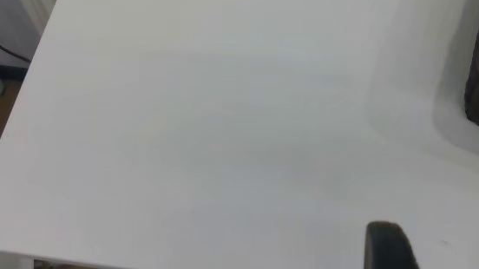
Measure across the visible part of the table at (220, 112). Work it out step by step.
True size ≈ 44.7 cm
Endpoints: (12, 112), (462, 112)
Apparent size = 462 − 12 = 450 px
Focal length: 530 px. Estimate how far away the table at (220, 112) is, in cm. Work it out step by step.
Distance from the camera = focal length × true size ÷ apparent size = 530 × 44.7 ÷ 450 = 52.6 cm
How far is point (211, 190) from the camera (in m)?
0.49
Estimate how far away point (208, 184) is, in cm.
49.6
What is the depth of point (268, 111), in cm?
53.5
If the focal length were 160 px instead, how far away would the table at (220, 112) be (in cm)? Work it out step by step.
Distance from the camera = focal length × true size ÷ apparent size = 160 × 44.7 ÷ 450 = 15.9 cm
